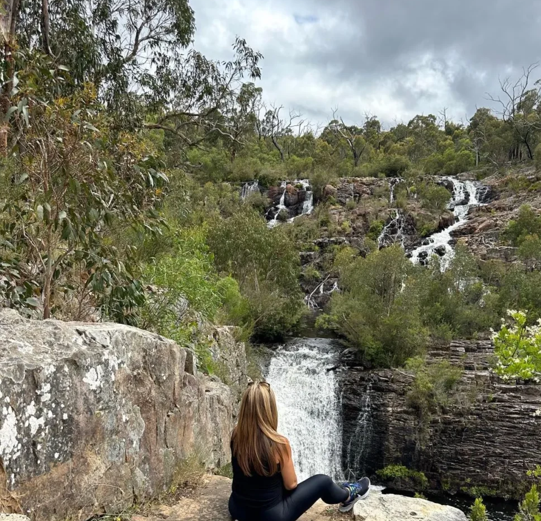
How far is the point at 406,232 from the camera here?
3223 cm

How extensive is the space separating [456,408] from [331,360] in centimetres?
468

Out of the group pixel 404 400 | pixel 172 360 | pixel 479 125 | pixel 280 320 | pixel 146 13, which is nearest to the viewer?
pixel 172 360

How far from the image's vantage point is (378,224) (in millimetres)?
33144

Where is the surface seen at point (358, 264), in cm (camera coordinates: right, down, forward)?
(390, 20, 1977)

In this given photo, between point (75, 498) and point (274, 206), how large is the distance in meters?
35.0

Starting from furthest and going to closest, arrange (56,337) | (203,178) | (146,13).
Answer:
(203,178)
(146,13)
(56,337)

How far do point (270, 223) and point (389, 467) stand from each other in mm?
23489

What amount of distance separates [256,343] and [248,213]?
5669 mm

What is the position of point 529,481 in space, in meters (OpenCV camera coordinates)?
(7.46, 6.36, 12.82)

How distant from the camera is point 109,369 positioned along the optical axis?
3636 mm

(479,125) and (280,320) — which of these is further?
(479,125)

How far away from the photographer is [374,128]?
59.9 metres

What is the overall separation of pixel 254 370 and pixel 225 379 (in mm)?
5255

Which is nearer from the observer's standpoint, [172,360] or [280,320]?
[172,360]

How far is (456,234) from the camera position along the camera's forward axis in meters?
30.0

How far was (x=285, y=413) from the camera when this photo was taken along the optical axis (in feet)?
48.3

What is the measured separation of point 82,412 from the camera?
3.30 m

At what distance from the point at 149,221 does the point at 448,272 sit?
16.7 meters

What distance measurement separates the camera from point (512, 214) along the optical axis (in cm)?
3004

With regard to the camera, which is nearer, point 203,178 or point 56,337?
point 56,337

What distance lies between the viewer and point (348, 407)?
14.8 m

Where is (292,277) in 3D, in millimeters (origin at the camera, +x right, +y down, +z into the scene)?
(962, 745, 19170)
